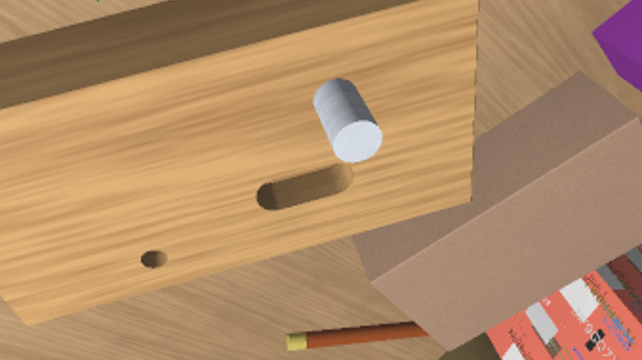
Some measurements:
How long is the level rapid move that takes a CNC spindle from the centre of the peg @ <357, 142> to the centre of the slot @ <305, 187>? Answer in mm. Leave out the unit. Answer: 42
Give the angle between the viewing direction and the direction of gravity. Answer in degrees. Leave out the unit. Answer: 43
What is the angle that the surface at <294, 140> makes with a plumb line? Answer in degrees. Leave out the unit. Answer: 90
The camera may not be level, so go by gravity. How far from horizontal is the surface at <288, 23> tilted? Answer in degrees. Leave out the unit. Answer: 89
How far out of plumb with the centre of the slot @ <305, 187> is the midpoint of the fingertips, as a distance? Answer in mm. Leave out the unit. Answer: 65
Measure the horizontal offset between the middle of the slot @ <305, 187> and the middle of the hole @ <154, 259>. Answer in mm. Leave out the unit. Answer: 71
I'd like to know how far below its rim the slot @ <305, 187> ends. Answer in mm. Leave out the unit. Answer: 18
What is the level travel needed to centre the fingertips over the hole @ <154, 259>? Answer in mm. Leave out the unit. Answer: 83
